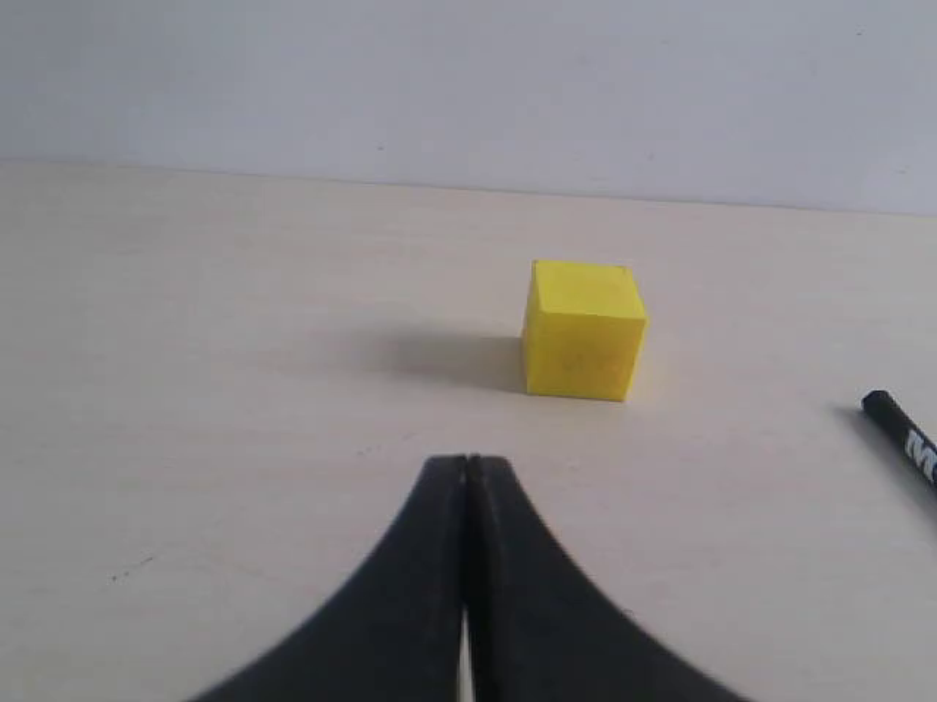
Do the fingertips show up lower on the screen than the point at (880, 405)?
yes
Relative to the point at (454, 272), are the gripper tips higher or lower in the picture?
lower
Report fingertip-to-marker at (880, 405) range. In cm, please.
39.7
